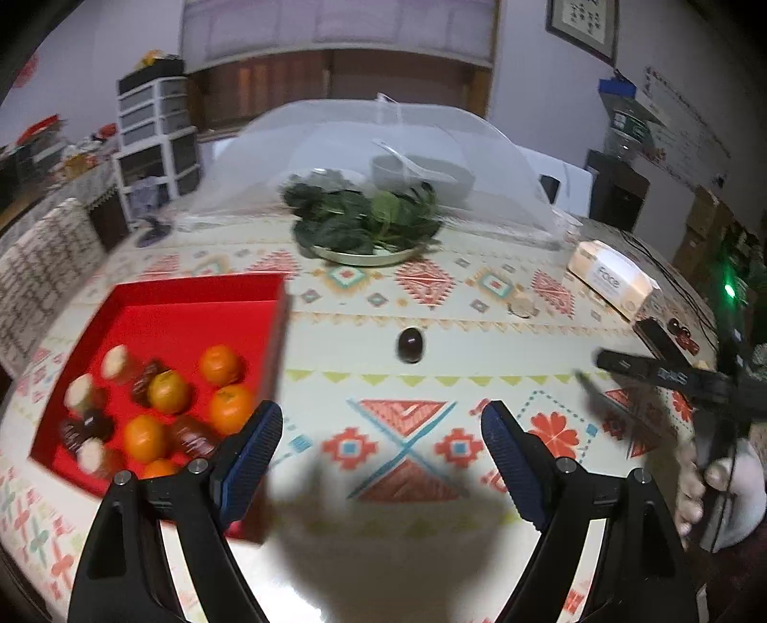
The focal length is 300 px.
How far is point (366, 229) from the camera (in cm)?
34.2
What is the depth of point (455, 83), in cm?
108.8
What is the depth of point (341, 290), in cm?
31.6
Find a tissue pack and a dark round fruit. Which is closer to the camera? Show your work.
Tissue pack: at (611, 285), depth ≈ 33.5 cm
Dark round fruit: at (410, 345), depth ≈ 24.0 cm
Comparison: 24.0 < 33.5
Closer: dark round fruit
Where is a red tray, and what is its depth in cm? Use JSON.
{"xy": [158, 317], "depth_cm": 25.8}
